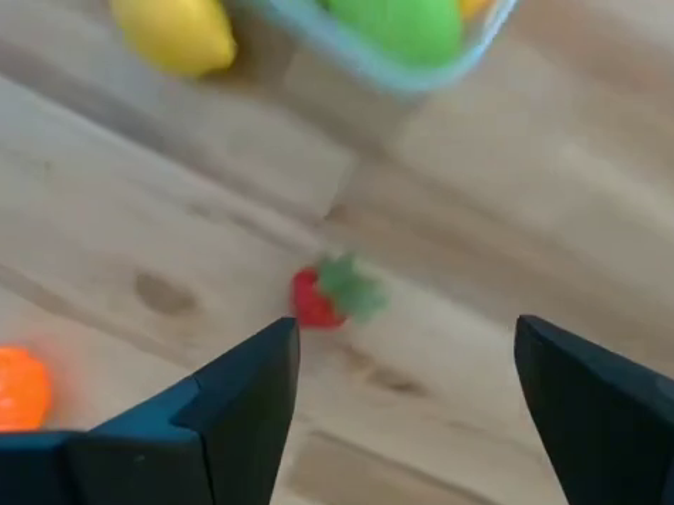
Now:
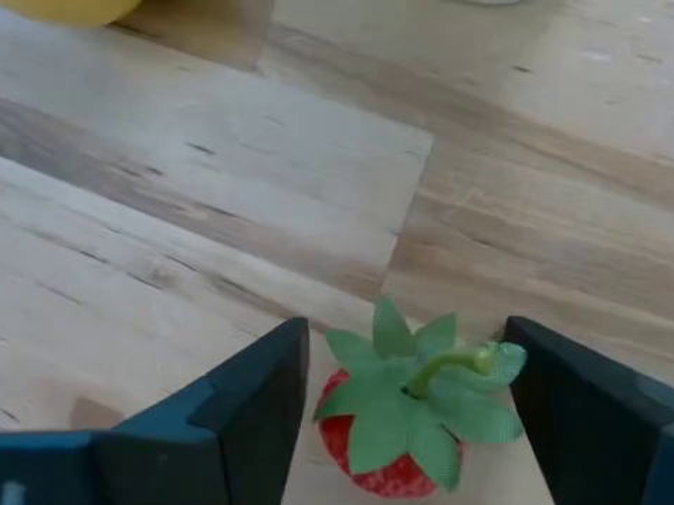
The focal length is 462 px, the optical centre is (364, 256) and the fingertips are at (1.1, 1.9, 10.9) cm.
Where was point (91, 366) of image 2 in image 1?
[151, 257]
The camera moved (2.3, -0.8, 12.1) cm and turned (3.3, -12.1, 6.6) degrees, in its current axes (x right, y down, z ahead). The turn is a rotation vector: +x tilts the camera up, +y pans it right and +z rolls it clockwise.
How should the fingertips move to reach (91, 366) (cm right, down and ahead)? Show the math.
In image 1: (151, 257)
Lens distortion: small
Without the rotation = (151, 257) rotated by (-3.3, 12.1, -6.6) degrees = (263, 300)
Shift in x = 263 - 91 = 172 px
Pixels from centre = 263 - 364 = -101 px
Depth = (focal length * move right - pixels from centre * move ahead) / shift = (462 * 2.3 - (-101) * 12.1) / 172 = (1062.6 - (-1222.1)) / 172 = 2284.7 / 172 = 13.3 cm
Right of the camera = (x - centre x) * depth / focal length = (91 - 364) * 13.3 / 462 = -7.9 cm
Down from the camera = (y - centre y) * depth / focal length = (366 - 256) * 13.3 / 462 = 3.2 cm
Offset = (right, down, depth) - fingertips = (-7.9, 3.2, 13.3) - (1.1, 1.9, 10.9) = (-9.0, 1.3, 2.4) cm
Between the fingers? no
